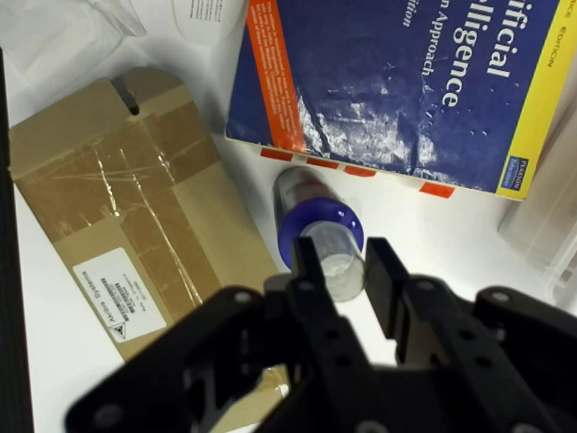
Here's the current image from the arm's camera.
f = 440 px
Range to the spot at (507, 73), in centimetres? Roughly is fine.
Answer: 34
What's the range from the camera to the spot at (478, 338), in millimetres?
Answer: 99
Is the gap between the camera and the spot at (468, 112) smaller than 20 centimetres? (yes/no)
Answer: No
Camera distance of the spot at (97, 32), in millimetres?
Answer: 341
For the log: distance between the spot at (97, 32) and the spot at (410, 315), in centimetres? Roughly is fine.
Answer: 34
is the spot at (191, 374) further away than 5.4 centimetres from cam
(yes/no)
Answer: Yes
